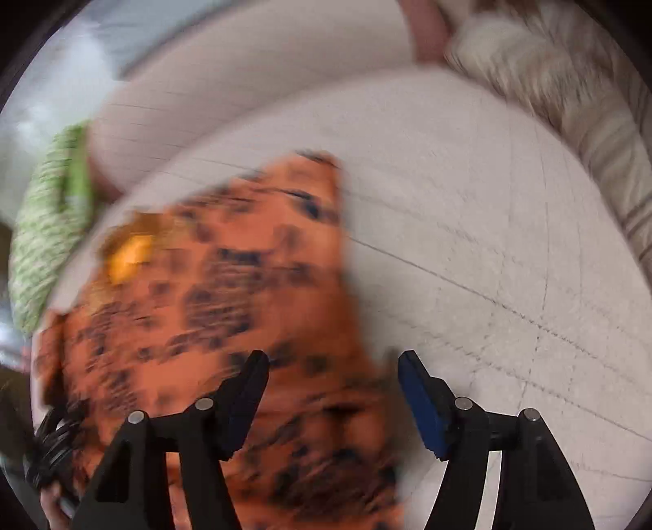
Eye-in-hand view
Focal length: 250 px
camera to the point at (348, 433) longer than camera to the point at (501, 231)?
no
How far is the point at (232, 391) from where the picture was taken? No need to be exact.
Around 3 inches.
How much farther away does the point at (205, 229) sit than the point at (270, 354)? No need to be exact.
Around 2 inches deeper.
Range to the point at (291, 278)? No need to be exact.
The depth is 5 inches.
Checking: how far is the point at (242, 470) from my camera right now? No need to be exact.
About 4 inches from the camera.
